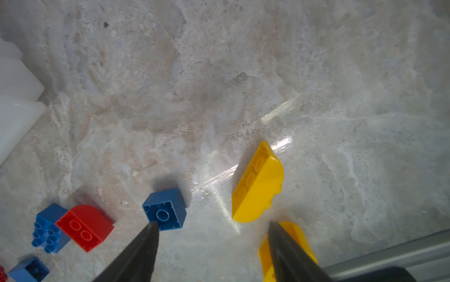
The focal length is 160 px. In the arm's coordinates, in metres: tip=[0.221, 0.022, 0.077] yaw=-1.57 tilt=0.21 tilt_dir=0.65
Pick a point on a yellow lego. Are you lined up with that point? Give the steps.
Yellow lego: at (260, 183)
Where the gripper would land: (220, 173)
Error right in the image ≈ 0.033 m
Error up in the image ≈ 0.010 m (measured in the arm's xy plane; from this camera angle, the point appears below the landing spot)
Image right, in the arm's axes = (cos(yaw), sin(yaw)) = (cos(-1.57), sin(-1.57)) = (0.001, -1.000)
Image up, in the arm's axes = (-sin(yaw), cos(yaw)) = (1.000, 0.001)
Move = error right · image right + error up · image up = 0.033 · (0.001, -1.000) + 0.010 · (1.000, 0.001) = (0.010, -0.033) m
New position = tip + move = (0.221, 0.022) + (0.010, -0.033) = (0.231, -0.011) m
Length of the move = √(0.010² + (-0.033)²) = 0.034 m
Lined up (within 0.02 m)? 0.034 ≥ 0.02, so no
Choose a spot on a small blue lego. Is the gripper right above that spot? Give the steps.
Small blue lego: at (30, 270)
Where the gripper would land: (220, 173)
Error right in the image ≈ -0.272 m
Error up in the image ≈ -0.159 m
Image right, in the arm's axes = (cos(yaw), sin(yaw)) = (cos(-1.57), sin(-1.57)) = (0.001, -1.000)
Image up, in the arm's axes = (-sin(yaw), cos(yaw)) = (1.000, 0.001)
Move = error right · image right + error up · image up = -0.272 · (0.001, -1.000) + (-0.159) · (1.000, 0.001) = (-0.159, 0.272) m
New position = tip + move = (0.221, 0.022) + (-0.159, 0.272) = (0.062, 0.294) m
Length of the move = √((-0.159)² + 0.272²) = 0.315 m
Lined up (within 0.02 m)? 0.315 ≥ 0.02, so no
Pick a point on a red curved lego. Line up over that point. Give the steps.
Red curved lego: at (85, 224)
Where the gripper would land: (220, 173)
Error right in the image ≈ -0.143 m
Error up in the image ≈ -0.054 m
Image right, in the arm's axes = (cos(yaw), sin(yaw)) = (cos(-1.57), sin(-1.57)) = (0.001, -1.000)
Image up, in the arm's axes = (-sin(yaw), cos(yaw)) = (1.000, 0.001)
Move = error right · image right + error up · image up = -0.143 · (0.001, -1.000) + (-0.054) · (1.000, 0.001) = (-0.054, 0.143) m
New position = tip + move = (0.221, 0.022) + (-0.054, 0.143) = (0.167, 0.165) m
Length of the move = √((-0.054)² + 0.143²) = 0.153 m
Already lined up (within 0.02 m)? 0.153 ≥ 0.02, so no
